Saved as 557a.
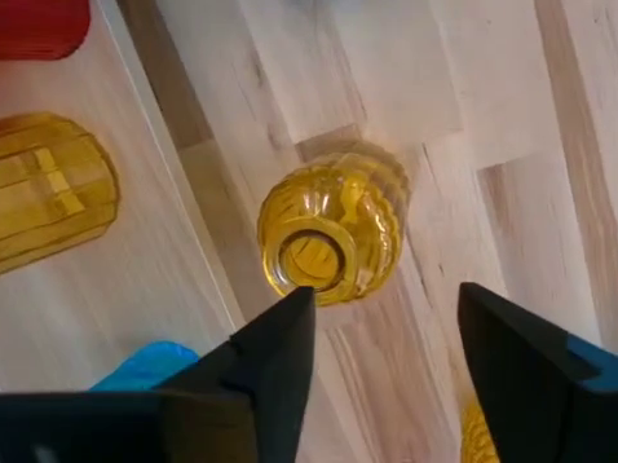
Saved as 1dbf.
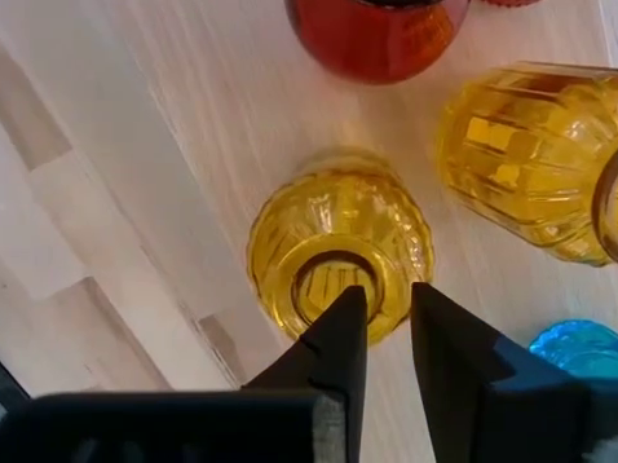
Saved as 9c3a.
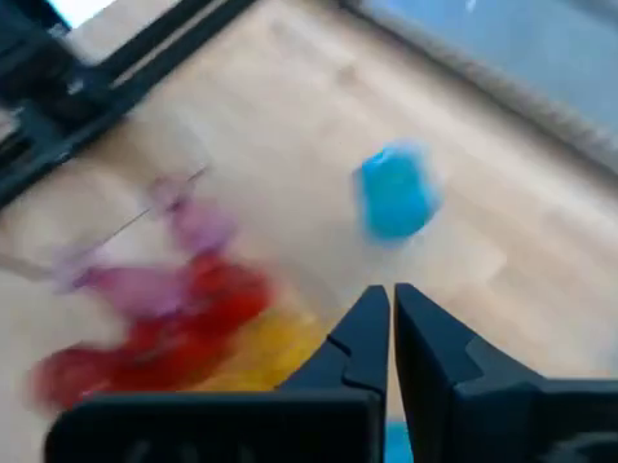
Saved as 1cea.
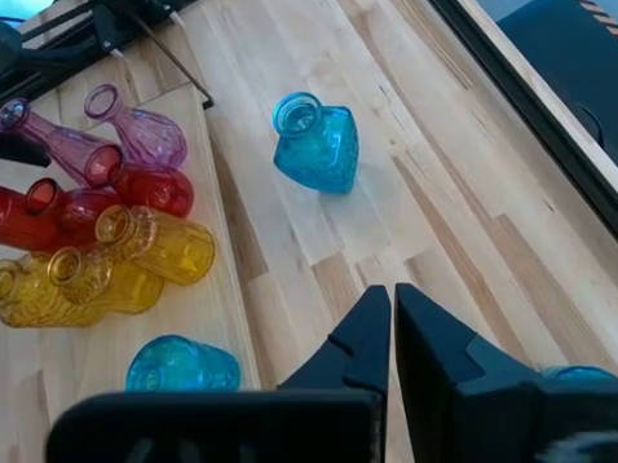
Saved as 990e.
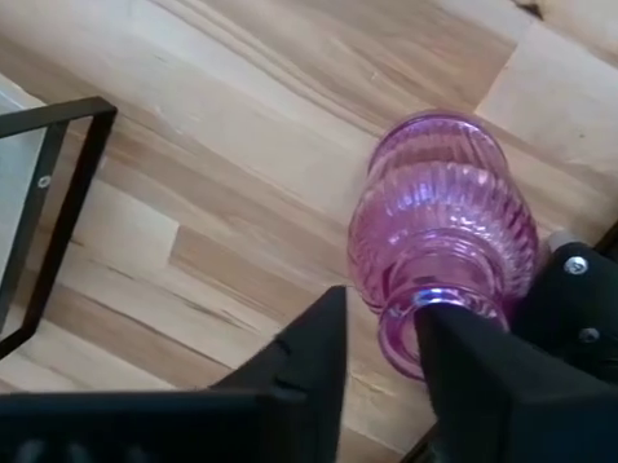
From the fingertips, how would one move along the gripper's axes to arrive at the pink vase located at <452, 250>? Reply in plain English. 1.5 cm to the right, 1.6 cm up and 0.2 cm back, gripper frame.
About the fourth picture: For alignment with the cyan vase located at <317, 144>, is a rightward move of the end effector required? no
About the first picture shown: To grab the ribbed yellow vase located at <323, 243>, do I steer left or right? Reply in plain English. It's left for the ribbed yellow vase located at <323, 243>.
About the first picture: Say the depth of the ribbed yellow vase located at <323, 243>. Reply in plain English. 15.0 cm from the camera.
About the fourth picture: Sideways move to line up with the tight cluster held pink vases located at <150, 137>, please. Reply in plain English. Looks like 22.0 cm to the left.
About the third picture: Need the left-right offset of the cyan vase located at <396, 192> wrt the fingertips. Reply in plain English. Estimate: 3.2 cm to the right.
